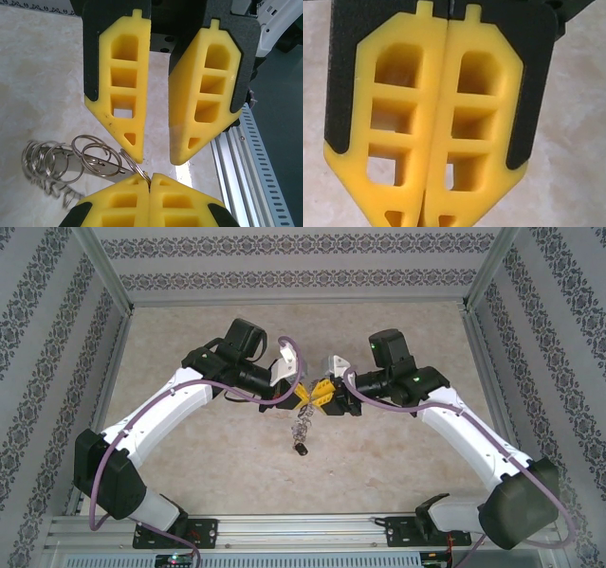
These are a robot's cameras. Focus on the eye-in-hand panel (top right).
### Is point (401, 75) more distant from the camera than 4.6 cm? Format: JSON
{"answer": true}

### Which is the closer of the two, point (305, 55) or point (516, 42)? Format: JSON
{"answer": "point (516, 42)"}

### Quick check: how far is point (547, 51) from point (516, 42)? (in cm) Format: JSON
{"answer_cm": 0.8}

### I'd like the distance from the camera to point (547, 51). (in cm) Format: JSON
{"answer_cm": 9.7}

